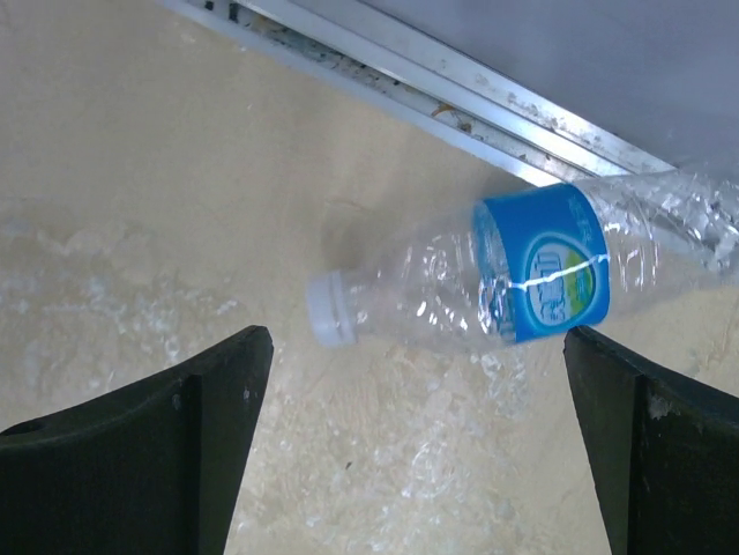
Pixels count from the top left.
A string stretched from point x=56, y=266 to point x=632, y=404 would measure 23.7 centimeters.
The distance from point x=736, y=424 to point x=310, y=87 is 20.0 centimeters.
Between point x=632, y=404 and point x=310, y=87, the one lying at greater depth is point x=310, y=87.
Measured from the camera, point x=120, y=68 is 21.5 centimeters away.
